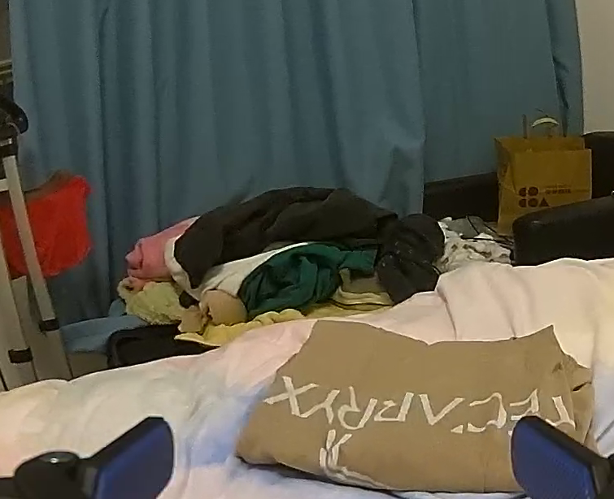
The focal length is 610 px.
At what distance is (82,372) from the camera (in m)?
1.346

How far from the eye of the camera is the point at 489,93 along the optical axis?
5.803ft

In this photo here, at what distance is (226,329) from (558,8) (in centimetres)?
147.2

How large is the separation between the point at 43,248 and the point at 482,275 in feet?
3.075

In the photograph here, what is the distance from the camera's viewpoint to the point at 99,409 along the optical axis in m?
0.605

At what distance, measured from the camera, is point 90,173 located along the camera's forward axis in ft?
5.035

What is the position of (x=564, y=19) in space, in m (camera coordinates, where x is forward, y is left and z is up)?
(1.767, -0.834, 0.773)

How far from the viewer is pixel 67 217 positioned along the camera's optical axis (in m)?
1.227

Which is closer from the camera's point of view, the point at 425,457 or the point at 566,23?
the point at 425,457

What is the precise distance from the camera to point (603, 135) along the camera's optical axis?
5.122 ft

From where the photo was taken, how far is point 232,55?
1604 mm

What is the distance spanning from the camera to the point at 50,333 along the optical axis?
1.259 meters

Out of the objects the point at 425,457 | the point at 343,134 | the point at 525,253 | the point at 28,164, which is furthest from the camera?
the point at 343,134

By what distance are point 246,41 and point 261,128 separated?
0.810 feet

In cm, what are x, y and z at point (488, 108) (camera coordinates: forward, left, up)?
(177.6, -55.2, 44.0)

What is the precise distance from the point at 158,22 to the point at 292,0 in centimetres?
37.5

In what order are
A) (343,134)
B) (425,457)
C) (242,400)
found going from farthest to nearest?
(343,134) → (242,400) → (425,457)

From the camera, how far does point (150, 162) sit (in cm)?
158.5

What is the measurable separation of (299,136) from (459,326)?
1129mm

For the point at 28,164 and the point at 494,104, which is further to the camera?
the point at 494,104

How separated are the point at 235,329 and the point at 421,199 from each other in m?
0.751

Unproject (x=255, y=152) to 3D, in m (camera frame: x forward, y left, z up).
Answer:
(1.660, 0.142, 0.269)

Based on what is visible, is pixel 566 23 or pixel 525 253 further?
pixel 566 23
